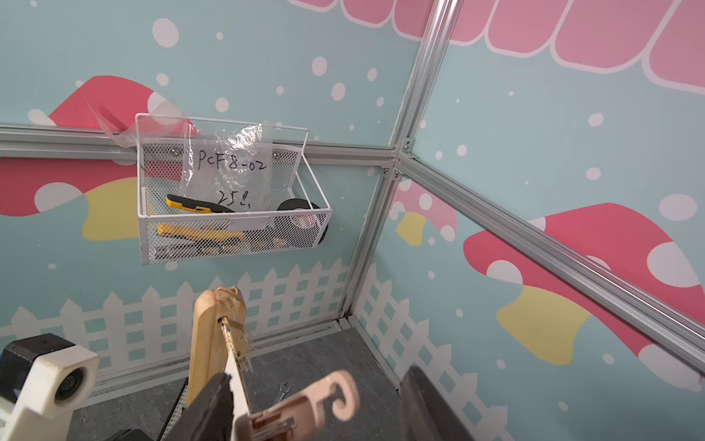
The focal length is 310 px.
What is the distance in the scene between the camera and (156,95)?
39.5 cm

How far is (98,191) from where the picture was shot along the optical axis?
1.329ft

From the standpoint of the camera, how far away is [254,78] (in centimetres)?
45.9

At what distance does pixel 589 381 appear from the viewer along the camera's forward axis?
1.529 feet

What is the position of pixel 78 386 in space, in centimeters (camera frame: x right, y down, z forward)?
(-18.3, 10.4, 18.5)

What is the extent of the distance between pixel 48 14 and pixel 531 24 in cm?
62.6

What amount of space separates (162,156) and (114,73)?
10.8 cm

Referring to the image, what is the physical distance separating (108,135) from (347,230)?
1.636 feet

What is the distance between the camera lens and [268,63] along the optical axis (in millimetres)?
461

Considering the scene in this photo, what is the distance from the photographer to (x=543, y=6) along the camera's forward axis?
481 mm

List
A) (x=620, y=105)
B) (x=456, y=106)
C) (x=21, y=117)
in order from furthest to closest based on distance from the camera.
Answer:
1. (x=456, y=106)
2. (x=620, y=105)
3. (x=21, y=117)

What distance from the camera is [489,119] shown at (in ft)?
1.81

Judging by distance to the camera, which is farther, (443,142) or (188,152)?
(443,142)

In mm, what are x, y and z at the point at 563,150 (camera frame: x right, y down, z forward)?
(288, -91, 475)

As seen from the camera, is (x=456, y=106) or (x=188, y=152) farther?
(x=456, y=106)

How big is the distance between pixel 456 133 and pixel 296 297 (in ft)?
1.60

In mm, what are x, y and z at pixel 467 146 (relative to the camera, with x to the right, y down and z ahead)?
(198, -122, 582)

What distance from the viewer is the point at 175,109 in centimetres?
38.5

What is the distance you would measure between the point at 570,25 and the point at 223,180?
510 millimetres

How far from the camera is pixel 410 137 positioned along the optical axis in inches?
26.30

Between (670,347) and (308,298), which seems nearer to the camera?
(670,347)

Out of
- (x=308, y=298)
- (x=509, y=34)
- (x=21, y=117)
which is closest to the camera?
(x=21, y=117)

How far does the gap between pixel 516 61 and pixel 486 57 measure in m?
0.05
